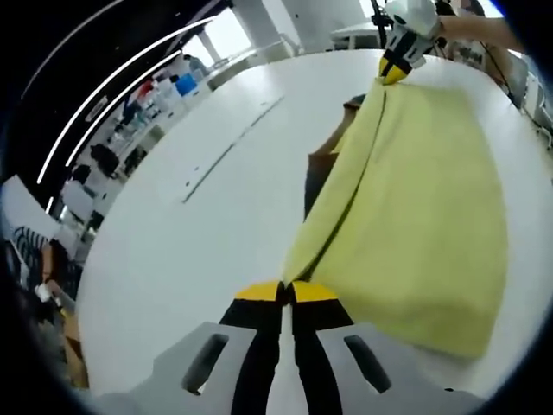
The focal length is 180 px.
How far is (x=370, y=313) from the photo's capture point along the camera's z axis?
98 mm

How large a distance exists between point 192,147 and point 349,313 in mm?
432

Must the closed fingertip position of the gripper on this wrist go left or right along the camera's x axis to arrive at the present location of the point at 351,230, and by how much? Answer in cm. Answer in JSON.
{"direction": "right", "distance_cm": 5.5}

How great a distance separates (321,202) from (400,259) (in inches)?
3.07

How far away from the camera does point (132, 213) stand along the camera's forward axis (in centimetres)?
34.8

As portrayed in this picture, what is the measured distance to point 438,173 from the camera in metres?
0.13

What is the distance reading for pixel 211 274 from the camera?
0.17 meters

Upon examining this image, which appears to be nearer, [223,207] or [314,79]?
[223,207]

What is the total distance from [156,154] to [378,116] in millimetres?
662

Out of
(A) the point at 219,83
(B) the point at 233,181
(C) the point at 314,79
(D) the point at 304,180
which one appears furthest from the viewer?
(A) the point at 219,83

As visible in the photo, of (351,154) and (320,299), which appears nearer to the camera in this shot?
(320,299)

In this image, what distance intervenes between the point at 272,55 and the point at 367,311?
3.22m

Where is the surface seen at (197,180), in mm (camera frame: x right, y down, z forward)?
(-141, -40, 273)

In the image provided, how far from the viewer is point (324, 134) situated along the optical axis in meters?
0.22

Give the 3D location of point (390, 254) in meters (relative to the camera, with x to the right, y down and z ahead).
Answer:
(0.077, 0.036, 0.113)

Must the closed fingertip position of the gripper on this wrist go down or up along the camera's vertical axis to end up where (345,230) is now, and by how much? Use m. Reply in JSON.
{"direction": "up", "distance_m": 0.031}

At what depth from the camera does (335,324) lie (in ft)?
0.21

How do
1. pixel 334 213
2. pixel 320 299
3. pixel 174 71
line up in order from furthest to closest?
pixel 174 71, pixel 334 213, pixel 320 299

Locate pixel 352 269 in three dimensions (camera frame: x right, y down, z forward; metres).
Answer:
(0.049, 0.046, 0.119)

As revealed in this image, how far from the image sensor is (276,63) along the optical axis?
2.017 feet

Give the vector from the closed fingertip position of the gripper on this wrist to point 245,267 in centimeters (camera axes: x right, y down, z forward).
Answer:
(-3.2, 0.6, 3.3)

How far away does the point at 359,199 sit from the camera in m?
0.15

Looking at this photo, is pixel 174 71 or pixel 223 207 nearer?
pixel 223 207

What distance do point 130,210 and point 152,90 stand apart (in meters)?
5.57

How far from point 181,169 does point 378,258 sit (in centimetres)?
37.1

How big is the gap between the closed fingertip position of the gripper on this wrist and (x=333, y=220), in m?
0.06

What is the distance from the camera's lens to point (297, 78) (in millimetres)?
393
